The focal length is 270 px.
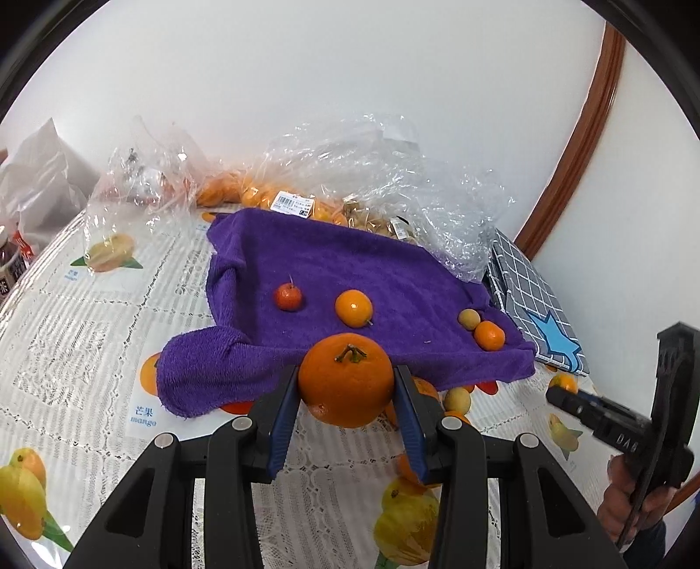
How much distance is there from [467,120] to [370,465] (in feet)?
1.926

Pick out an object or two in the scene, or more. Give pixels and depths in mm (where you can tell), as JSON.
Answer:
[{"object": "kumquat", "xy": [354, 308], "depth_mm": 227}, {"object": "small red fruit", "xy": [288, 296], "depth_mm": 217}, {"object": "fruit-print lace cloth", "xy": [78, 332]}, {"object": "pale round fruit", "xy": [468, 317], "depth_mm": 302}, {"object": "small mandarin", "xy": [489, 335], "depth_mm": 275}, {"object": "purple towel", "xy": [350, 271], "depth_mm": 316}]

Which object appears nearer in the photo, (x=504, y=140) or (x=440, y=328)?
(x=440, y=328)

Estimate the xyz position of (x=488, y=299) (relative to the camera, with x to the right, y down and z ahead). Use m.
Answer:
(0.191, -0.005, 0.328)

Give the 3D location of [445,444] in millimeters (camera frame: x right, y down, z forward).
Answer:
(30, 43, 71)

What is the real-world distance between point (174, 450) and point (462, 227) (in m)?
0.447

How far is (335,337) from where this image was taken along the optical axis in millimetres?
116

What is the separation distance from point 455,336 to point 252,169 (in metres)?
0.371

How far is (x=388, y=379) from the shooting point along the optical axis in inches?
4.20

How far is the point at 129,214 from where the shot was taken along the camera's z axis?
0.213m

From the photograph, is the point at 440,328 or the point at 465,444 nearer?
the point at 465,444

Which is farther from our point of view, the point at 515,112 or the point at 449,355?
the point at 515,112

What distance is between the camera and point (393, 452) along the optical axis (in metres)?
0.161

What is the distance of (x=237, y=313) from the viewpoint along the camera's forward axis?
16.9cm

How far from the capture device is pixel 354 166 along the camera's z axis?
41.1 centimetres

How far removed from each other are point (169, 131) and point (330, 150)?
29.0 cm

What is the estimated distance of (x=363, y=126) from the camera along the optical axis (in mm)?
327

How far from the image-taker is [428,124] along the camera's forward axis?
0.412m
